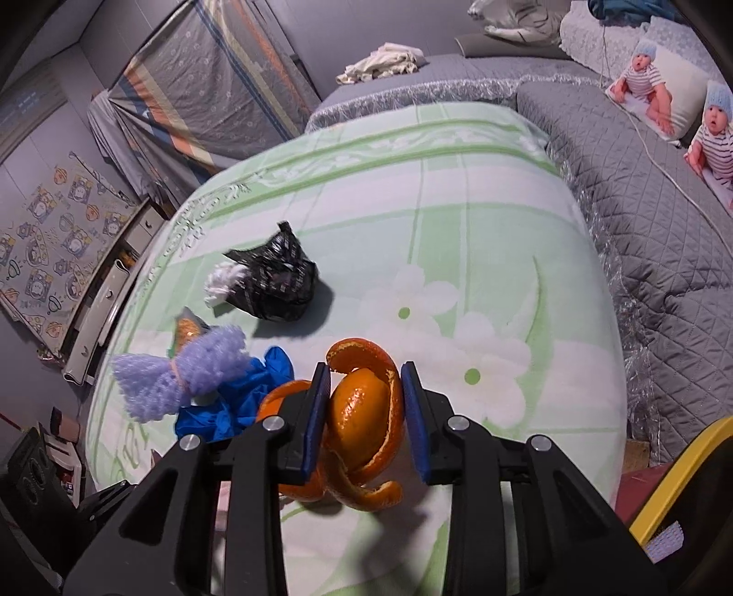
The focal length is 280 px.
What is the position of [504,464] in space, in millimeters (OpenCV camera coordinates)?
(40, 48, 64)

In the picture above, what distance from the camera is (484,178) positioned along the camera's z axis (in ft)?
0.778

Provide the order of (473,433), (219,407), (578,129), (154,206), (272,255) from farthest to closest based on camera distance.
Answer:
(154,206) > (578,129) > (272,255) > (219,407) > (473,433)

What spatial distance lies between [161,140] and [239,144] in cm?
81.4

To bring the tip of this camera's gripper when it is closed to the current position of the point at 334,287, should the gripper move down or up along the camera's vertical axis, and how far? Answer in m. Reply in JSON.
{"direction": "up", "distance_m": 0.045}

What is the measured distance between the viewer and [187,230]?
449 mm

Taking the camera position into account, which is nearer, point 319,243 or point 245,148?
point 319,243

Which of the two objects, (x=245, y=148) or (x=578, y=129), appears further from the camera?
(x=245, y=148)

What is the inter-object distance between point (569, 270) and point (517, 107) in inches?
42.15

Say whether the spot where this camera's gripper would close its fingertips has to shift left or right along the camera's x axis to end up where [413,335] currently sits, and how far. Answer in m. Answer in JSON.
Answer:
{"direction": "right", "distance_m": 0.030}

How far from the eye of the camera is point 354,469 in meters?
0.096

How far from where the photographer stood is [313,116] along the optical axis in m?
1.094

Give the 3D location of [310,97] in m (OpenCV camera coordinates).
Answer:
(-0.365, -1.317, 1.488)

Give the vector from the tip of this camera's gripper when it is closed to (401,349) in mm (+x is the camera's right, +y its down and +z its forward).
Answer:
(21, -4, 47)

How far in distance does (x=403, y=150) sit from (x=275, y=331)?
10.21 inches

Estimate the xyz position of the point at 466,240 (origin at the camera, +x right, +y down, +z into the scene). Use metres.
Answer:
(0.077, -0.044, 0.204)

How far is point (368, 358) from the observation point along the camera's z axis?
4.67 inches

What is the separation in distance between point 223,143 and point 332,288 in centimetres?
208.2

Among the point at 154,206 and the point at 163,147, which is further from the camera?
the point at 154,206

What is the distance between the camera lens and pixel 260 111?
1.447 meters

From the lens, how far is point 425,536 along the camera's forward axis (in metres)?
0.105

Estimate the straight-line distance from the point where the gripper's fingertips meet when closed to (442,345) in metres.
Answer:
0.059

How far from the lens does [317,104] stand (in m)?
1.549

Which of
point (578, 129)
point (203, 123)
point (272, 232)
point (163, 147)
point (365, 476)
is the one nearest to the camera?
point (365, 476)

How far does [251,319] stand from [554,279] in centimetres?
25.6

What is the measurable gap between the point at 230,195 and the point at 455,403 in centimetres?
49.2

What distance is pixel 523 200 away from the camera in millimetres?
209
